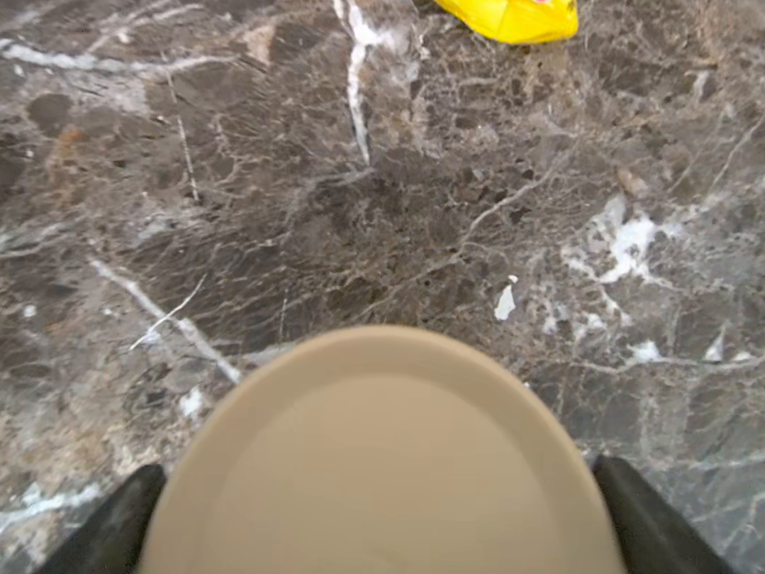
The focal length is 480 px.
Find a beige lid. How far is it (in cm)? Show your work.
Position in the image: (382, 501)
Opposite edges: (167, 486), (595, 486)
Span in pixels = 595 − 167 = 428 px
True span ≈ 7.0 cm
Distance from the camera = focal length × true span ÷ span in pixels = 480 × 7.0 ÷ 428 = 7.9 cm
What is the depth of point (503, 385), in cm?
8.4
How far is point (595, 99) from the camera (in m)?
0.174
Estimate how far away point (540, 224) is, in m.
0.168
